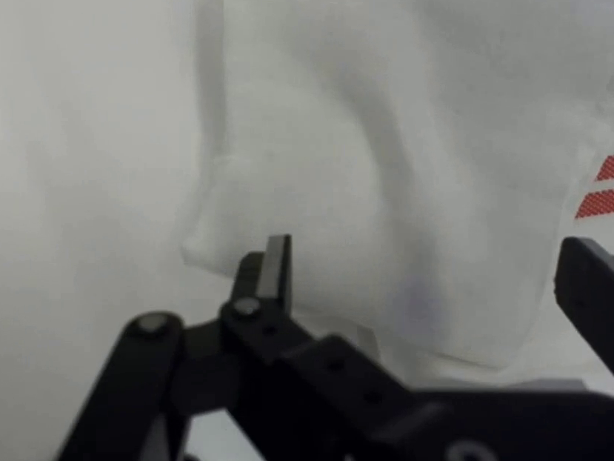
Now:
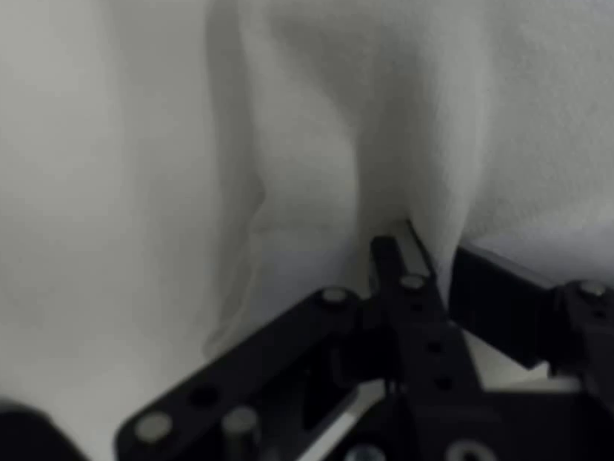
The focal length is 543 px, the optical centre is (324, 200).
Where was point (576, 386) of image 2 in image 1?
on the gripper
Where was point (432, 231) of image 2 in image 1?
moved
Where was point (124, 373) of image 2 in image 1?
hidden
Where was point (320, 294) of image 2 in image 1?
on the gripper
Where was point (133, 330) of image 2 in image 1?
hidden
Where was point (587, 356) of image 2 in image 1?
on the gripper
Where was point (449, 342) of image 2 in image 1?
on the gripper
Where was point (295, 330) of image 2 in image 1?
on the gripper
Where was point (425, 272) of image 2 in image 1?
on the gripper
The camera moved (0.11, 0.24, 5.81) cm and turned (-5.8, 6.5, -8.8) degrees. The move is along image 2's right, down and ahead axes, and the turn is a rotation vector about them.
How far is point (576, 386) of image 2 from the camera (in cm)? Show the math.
Same point in image 1: it moves with the camera, so can't triangulate
Depth: about 9.1 cm
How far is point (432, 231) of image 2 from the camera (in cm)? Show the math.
Same point in image 1: it moved, so can't triangulate
Depth: about 15.4 cm
